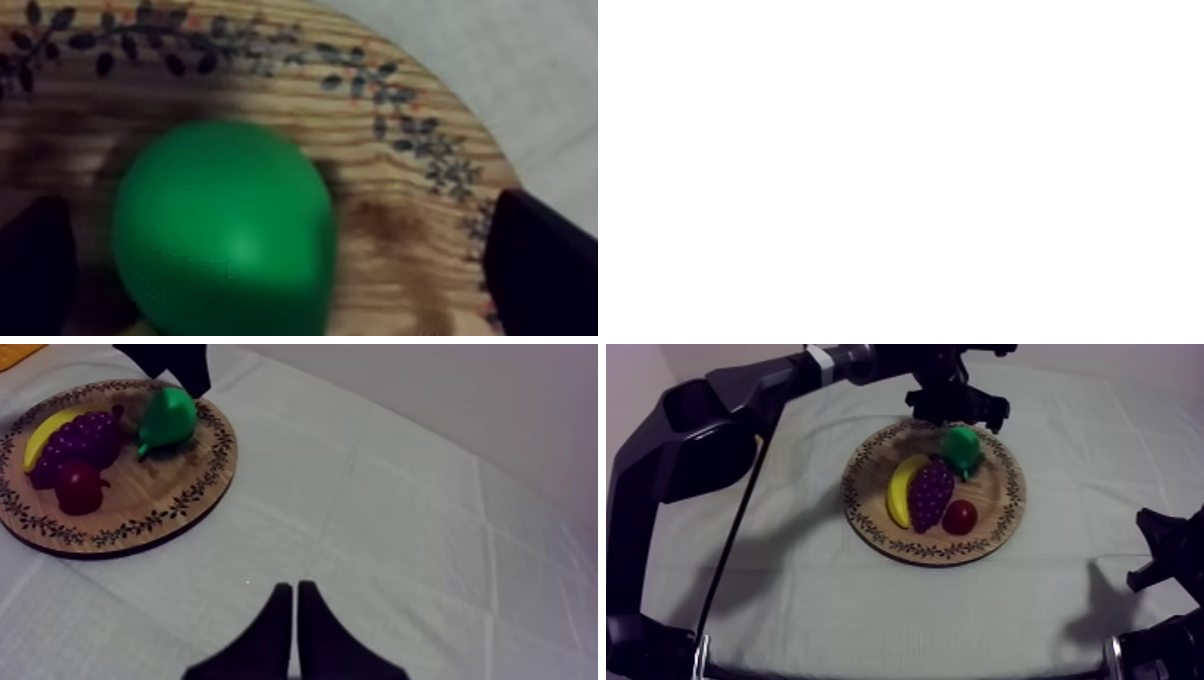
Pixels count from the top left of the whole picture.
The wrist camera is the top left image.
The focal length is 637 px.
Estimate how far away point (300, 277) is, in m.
0.165
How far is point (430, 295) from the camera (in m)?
0.228
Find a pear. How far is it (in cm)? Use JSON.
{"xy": [225, 238], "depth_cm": 15.8}
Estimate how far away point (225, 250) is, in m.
0.158
